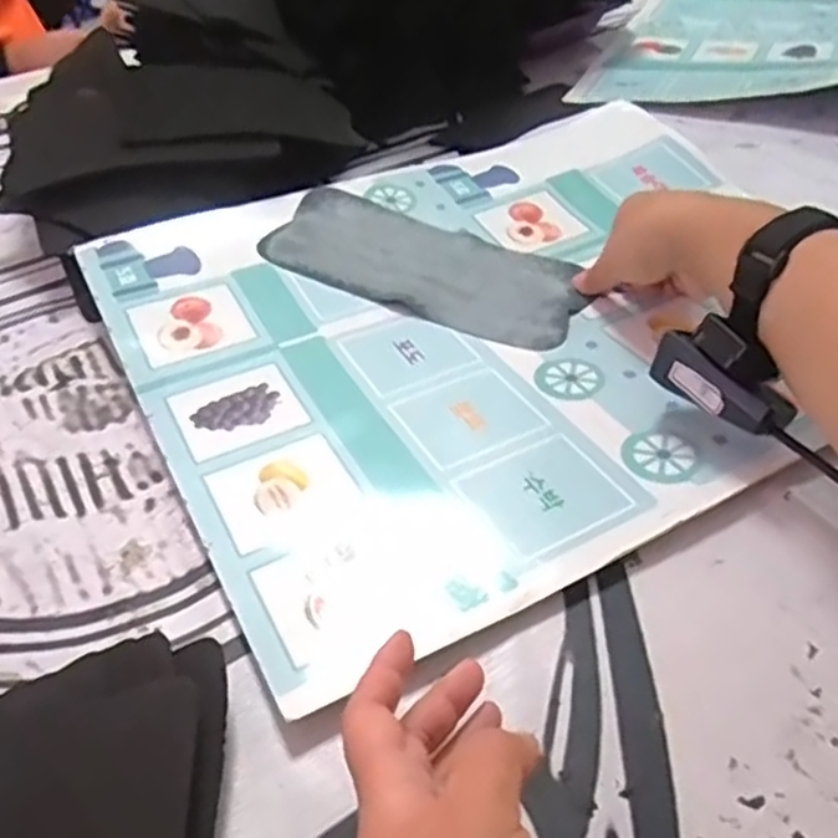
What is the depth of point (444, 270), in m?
0.572
